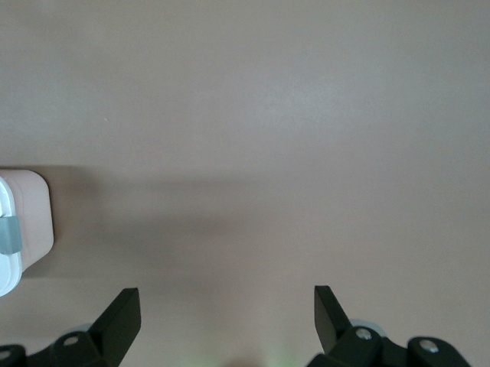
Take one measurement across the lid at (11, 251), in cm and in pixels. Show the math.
True size ~ 17.9 cm
Opposite edges: (11, 191), (11, 290)
Apparent size = 290 - 191 = 99 px
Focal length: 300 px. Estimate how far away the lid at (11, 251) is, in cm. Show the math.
Distance from the camera = focal length * true size / apparent size = 300 * 17.9 / 99 = 54.2 cm
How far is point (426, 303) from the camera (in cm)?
65.8
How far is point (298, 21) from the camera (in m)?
0.569
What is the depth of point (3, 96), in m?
0.610
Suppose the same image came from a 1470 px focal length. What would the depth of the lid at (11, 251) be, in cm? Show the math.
Distance from the camera = focal length * true size / apparent size = 1470 * 17.9 / 99 = 265.8 cm
